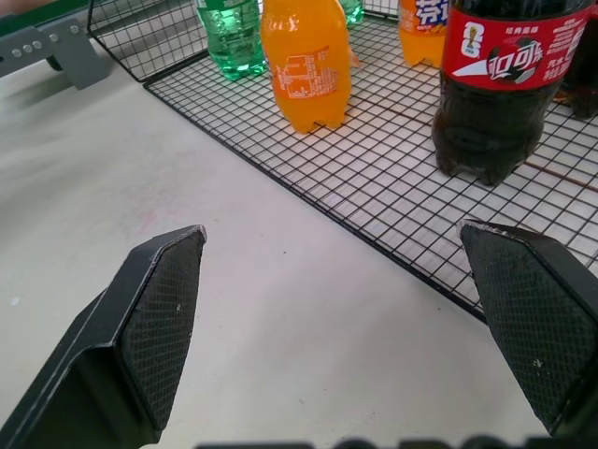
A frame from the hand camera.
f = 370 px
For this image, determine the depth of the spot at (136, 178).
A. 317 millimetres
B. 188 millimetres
A.
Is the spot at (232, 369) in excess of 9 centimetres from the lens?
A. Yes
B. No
A.
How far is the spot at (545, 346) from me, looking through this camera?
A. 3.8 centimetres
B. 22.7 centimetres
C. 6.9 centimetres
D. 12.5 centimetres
C.
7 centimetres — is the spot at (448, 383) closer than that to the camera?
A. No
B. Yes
A.
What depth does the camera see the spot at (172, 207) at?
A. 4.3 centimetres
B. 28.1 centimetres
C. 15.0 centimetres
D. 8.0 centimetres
B.
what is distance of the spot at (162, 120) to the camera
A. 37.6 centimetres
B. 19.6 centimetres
A.
